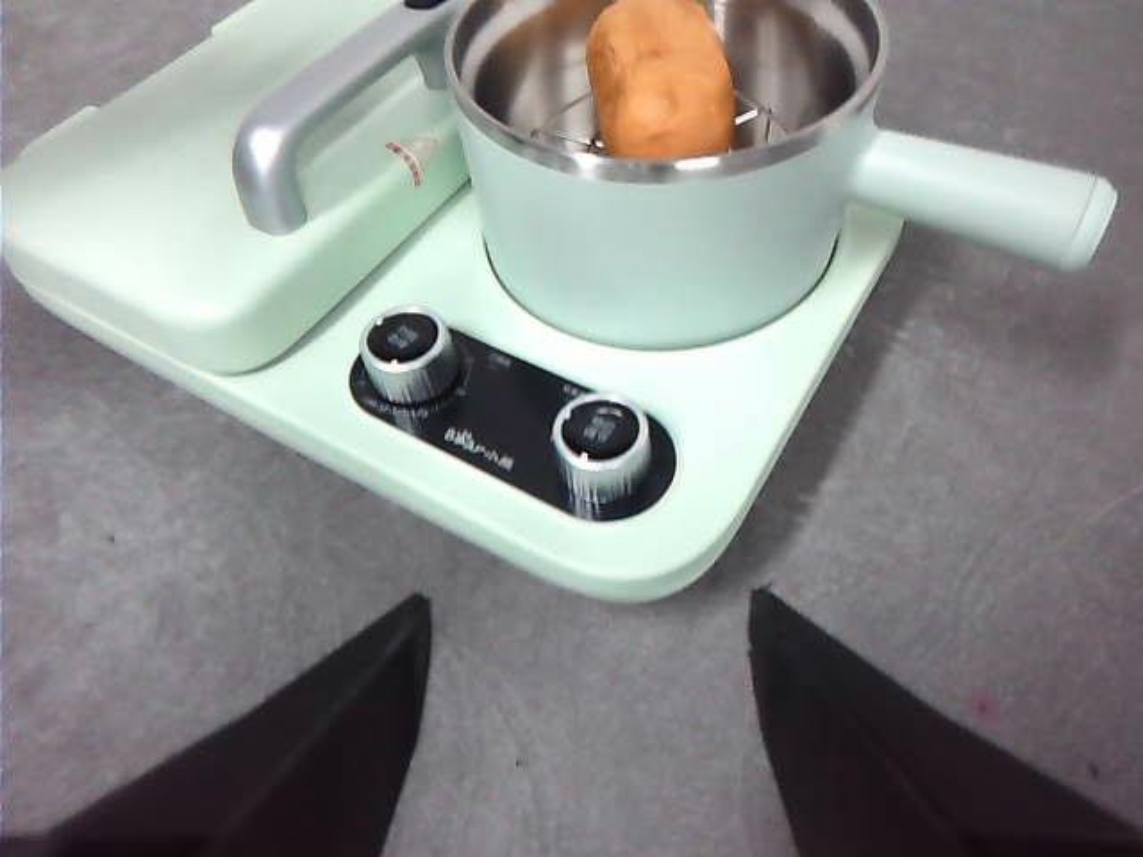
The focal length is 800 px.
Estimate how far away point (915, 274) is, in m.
0.412
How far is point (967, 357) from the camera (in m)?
0.378
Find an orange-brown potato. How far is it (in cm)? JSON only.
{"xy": [661, 74], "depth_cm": 28.7}
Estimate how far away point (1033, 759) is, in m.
0.273
